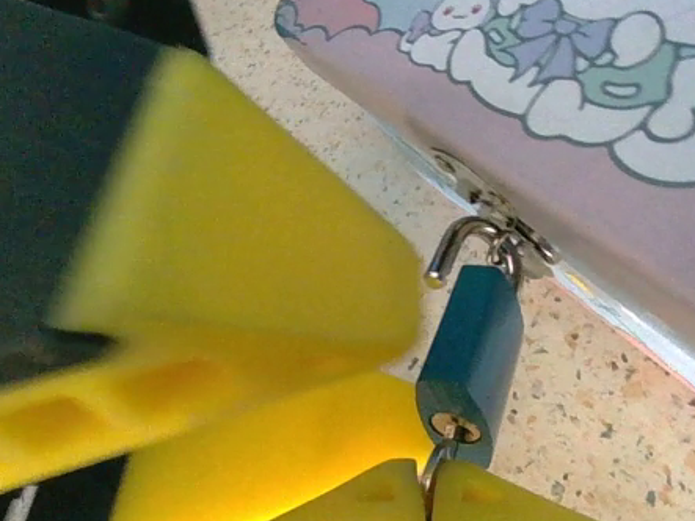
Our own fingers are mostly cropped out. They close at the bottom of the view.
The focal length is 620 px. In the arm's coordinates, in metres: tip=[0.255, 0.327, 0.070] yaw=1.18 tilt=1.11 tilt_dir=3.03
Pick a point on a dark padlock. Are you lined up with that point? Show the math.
Dark padlock: pixel (471, 350)
Spot straight below the gripper: (432, 496)
Offset right in the image ≈ 0.011 m
Offset up in the image ≈ 0.018 m
Image right, in the arm's axes = (cos(yaw), sin(yaw)) = (cos(1.18), sin(1.18)) = (0.381, 0.925)
Image up, in the arm's axes = (-sin(yaw), cos(yaw)) = (-0.925, 0.381)
Move = offset right * image right + offset up * image up = 0.011 * (0.381, 0.925) + 0.018 * (-0.925, 0.381) = (-0.012, 0.017) m
New position = tip + move = (0.255, 0.327) + (-0.012, 0.017) = (0.243, 0.344) m
Length of the move = sqrt((-0.012)^2 + 0.017^2) = 0.021 m
Lined up (within 0.02 m)? 0.021 >= 0.02, so no
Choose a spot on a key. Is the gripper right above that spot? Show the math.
Key: pixel (436, 454)
Spot straight below the gripper: (432, 496)
Offset right in the image ≈ 0.000 m
Offset up in the image ≈ 0.007 m
Image right, in the arm's axes = (cos(yaw), sin(yaw)) = (cos(1.18), sin(1.18)) = (0.381, 0.925)
Image up, in the arm's axes = (-sin(yaw), cos(yaw)) = (-0.925, 0.381)
Move = offset right * image right + offset up * image up = 0.000 * (0.381, 0.925) + 0.007 * (-0.925, 0.381) = (-0.006, 0.003) m
New position = tip + move = (0.255, 0.327) + (-0.006, 0.003) = (0.249, 0.330) m
Length of the move = sqrt((-0.006)^2 + 0.003^2) = 0.007 m
Lined up (within 0.02 m)? 0.007 < 0.02, so yes
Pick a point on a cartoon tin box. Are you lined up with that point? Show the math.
Cartoon tin box: pixel (656, 120)
Spot straight below the gripper: (432, 496)
Offset right in the image ≈ 0.045 m
Offset up in the image ≈ 0.041 m
Image right, in the arm's axes = (cos(yaw), sin(yaw)) = (cos(1.18), sin(1.18)) = (0.381, 0.925)
Image up, in the arm's axes = (-sin(yaw), cos(yaw)) = (-0.925, 0.381)
Move = offset right * image right + offset up * image up = 0.045 * (0.381, 0.925) + 0.041 * (-0.925, 0.381) = (-0.021, 0.057) m
New position = tip + move = (0.255, 0.327) + (-0.021, 0.057) = (0.234, 0.384) m
Length of the move = sqrt((-0.021)^2 + 0.057^2) = 0.061 m
Lined up (within 0.02 m)? 0.061 >= 0.02, so no
